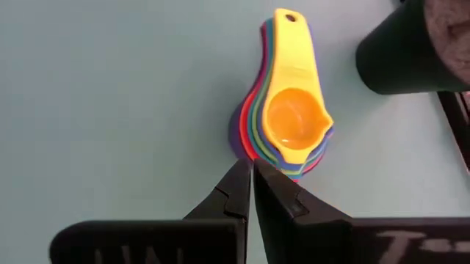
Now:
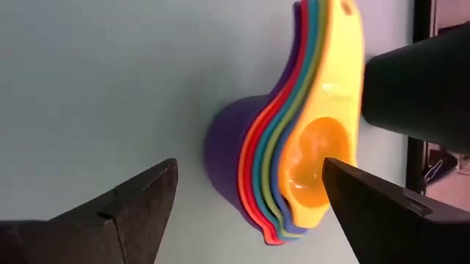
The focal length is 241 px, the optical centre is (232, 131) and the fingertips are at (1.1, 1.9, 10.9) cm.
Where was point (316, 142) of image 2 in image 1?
[293, 106]
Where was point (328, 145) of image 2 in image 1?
[305, 106]
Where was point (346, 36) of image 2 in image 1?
[292, 35]
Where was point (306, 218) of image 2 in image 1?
[295, 157]
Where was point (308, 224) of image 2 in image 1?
[298, 161]
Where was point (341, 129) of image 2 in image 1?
[306, 94]
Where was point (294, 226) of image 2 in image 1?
[287, 163]
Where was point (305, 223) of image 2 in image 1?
[295, 160]
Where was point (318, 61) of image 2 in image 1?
[274, 55]
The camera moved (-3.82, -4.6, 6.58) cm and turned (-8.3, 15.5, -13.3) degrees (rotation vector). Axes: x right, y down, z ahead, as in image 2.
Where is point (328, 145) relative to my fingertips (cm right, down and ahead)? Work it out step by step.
Same point in image 1: (305, 106)
Lens distortion: small
With the camera's turn undone = (305, 106) rotated by (8.3, -15.5, 13.3) degrees = (247, 82)
Parallax in x = 247 − 328 = -81 px
Pixels from centre = 247 − 232 = 15 px
Depth = (focal length × move right − pixels from centre × move ahead) ÷ parallax = (241 × (-3.82) − 15 × 6.58) ÷ (-81) = (-920.62 − 98.7) ÷ (-81) = -1019.32 ÷ (-81) = 12.6 cm
Right of the camera = (x − centre x) × depth ÷ focal length = (328 − 232) × 12.6 ÷ 241 = 5.0 cm
Down from the camera = (y − centre y) × depth ÷ focal length = (145 − 131) × 12.6 ÷ 241 = 0.7 cm
Offset = (right, down, depth) − fingertips = (5.0, 0.7, 12.6) − (1.1, 1.9, 10.9) = (3.9, -1.2, 1.7) cm
If I closed now, would that point be between the fingertips? no
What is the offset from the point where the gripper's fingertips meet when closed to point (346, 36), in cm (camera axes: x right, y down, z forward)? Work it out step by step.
Same point in image 1: (292, 35)
Lens distortion: small
With the camera's turn undone = (292, 35) rotated by (8.3, -15.5, 13.3) degrees = (253, 7)
Parallax in x = 253 − 346 = -93 px
Pixels from centre = 253 − 232 = 21 px
Depth = (focal length × move right − pixels from centre × move ahead) ÷ parallax = (241 × (-3.82) − 21 × 6.58) ÷ (-93) = (-920.62 − 138.18) ÷ (-93) = -1058.8 ÷ (-93) = 11.4 cm
Right of the camera ≈ 5.5 cm
Down from the camera ≈ -4.6 cm
Offset = (right, down, depth) − fingertips = (5.5, -4.6, 11.4) − (1.1, 1.9, 10.9) = (4.4, -6.5, 0.5) cm
If I closed now, would that point be between the fingertips? no
